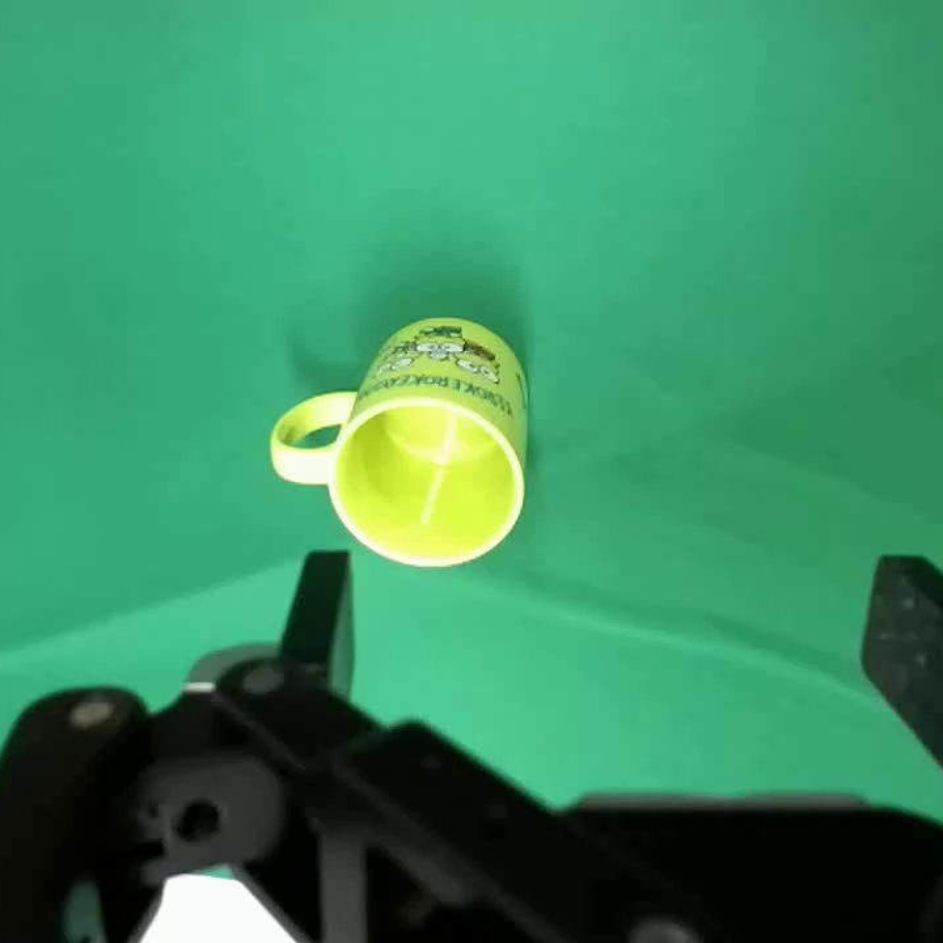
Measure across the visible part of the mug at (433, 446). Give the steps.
Actual span: about 11.1 cm
Endpoints: (338, 517), (524, 381)
Apparent span = sqrt((524 - 338)^2 + (517 - 381)^2) = 230 px
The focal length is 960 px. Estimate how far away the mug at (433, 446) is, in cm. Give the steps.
Distance = focal length * actual span / apparent span = 960 * 11.1 / 230 = 46.3 cm
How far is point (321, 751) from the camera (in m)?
0.098
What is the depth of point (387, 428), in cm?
48.3
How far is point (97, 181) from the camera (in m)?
0.462
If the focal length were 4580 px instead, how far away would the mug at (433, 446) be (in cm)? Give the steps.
Distance = focal length * actual span / apparent span = 4580 * 11.1 / 230 = 221.0 cm
